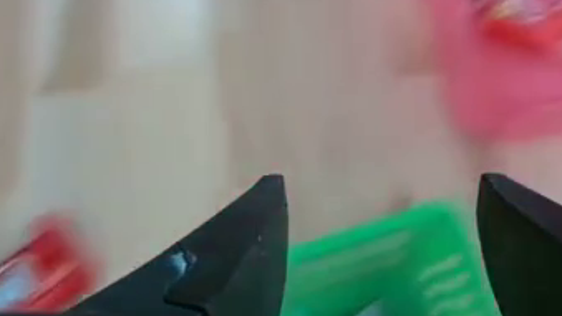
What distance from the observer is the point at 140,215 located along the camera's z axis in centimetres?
24.9

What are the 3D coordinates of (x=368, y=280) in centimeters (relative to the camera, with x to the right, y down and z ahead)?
(3.7, 5.0, 22.4)

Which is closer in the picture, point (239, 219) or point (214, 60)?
point (239, 219)

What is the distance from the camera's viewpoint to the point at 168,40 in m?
0.274

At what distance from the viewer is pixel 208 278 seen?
6.8 centimetres

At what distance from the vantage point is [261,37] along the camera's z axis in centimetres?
27.0

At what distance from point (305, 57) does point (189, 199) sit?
87 millimetres

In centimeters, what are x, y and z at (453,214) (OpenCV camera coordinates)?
(5.8, 1.9, 17.9)

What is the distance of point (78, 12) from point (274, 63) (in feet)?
0.345

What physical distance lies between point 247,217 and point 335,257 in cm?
10.9

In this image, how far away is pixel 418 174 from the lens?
24.2cm

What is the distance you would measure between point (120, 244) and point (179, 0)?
0.124m

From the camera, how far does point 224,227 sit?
0.272 feet

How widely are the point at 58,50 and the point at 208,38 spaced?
74 millimetres

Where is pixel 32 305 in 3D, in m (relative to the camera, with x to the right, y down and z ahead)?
(-0.097, 0.057, 0.230)

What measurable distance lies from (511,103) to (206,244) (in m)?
0.210

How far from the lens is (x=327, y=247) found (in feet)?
0.596

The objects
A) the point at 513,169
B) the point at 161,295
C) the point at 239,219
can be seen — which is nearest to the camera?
the point at 161,295

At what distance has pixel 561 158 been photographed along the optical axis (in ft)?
0.780

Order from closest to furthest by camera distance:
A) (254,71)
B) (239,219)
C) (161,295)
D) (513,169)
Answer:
1. (161,295)
2. (239,219)
3. (513,169)
4. (254,71)

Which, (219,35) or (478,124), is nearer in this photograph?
(478,124)

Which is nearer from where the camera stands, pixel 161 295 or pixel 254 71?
pixel 161 295

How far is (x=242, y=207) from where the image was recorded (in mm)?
91
